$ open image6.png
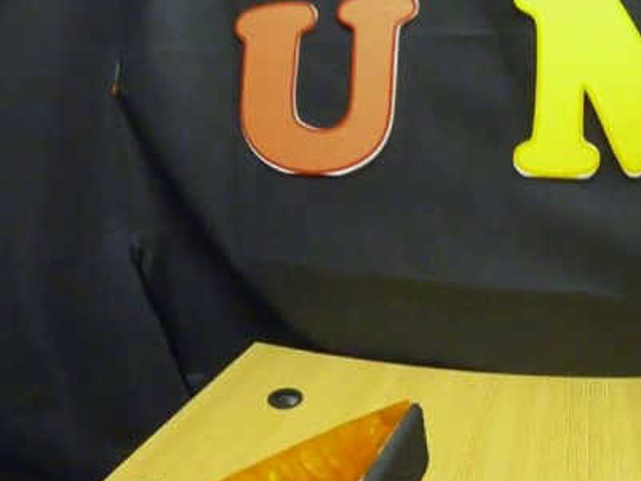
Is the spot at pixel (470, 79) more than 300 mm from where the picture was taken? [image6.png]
Yes
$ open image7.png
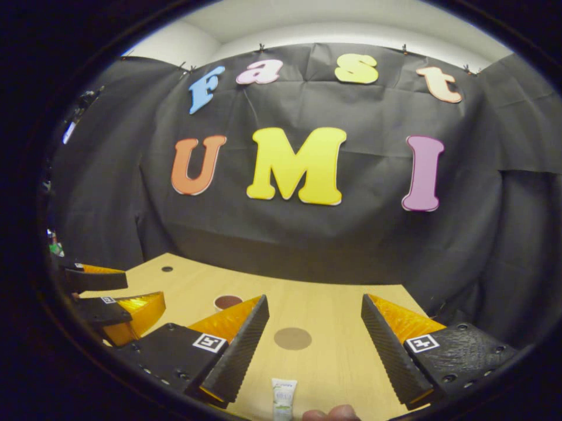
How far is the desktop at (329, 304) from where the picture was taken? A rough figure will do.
Somewhere near 505 mm.
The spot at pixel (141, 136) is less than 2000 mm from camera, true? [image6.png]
Yes
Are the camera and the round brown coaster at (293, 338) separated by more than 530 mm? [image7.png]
No
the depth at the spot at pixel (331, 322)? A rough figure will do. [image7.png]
Approximately 416 mm.
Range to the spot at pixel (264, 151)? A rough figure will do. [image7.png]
I'd say 673 mm.
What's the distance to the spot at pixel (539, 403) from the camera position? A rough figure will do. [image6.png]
Roughly 732 mm from the viewpoint.
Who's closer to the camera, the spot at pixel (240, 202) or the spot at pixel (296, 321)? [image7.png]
The closer one is the spot at pixel (296, 321).
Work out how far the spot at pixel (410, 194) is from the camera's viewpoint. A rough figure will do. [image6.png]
Around 741 mm.
